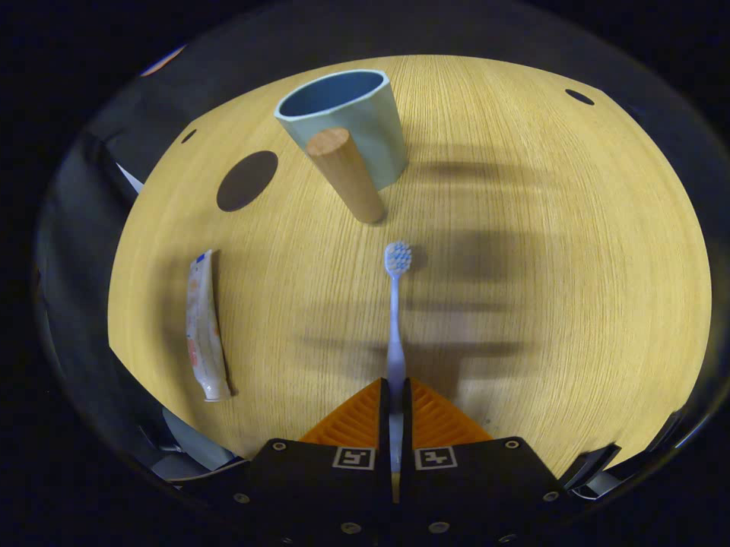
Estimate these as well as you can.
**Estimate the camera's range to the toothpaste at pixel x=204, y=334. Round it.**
~0.19 m.

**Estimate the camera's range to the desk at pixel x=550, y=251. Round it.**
~0.14 m.

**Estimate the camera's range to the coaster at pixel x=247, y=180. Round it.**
~0.24 m.

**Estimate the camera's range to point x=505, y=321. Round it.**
~0.14 m.

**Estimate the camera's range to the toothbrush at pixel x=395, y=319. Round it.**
~0.15 m.

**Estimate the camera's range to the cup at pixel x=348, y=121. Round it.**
~0.11 m.

